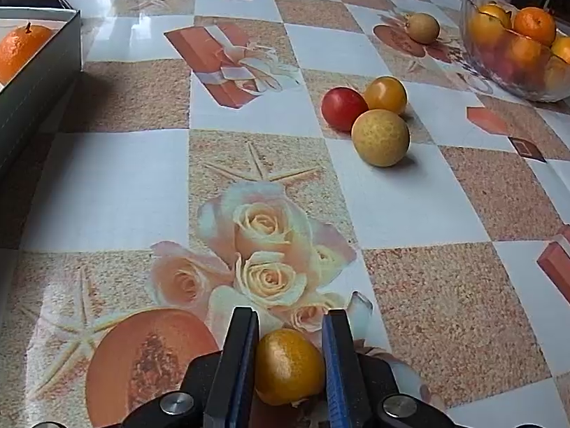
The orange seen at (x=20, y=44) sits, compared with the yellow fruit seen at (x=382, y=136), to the left in the photo.
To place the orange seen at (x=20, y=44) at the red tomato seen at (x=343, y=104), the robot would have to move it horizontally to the right in the image.
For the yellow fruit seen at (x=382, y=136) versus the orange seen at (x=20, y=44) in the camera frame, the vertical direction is down.
